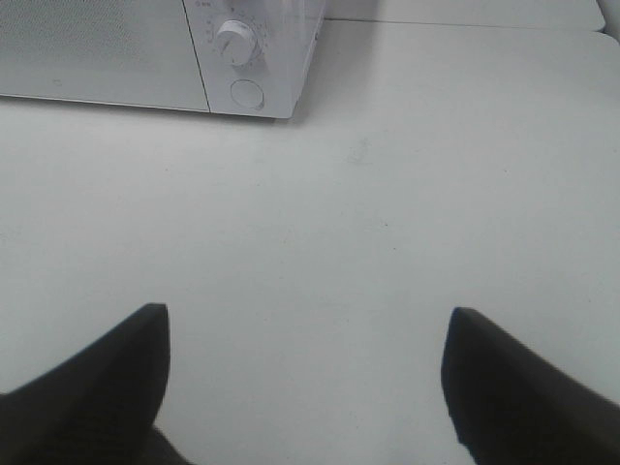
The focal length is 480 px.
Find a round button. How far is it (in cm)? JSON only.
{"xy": [246, 92], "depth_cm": 50.1}
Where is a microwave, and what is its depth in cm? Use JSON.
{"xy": [231, 57], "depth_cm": 45.3}
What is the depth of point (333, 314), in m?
0.388
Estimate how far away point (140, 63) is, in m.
0.495
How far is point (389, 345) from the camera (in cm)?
36.9
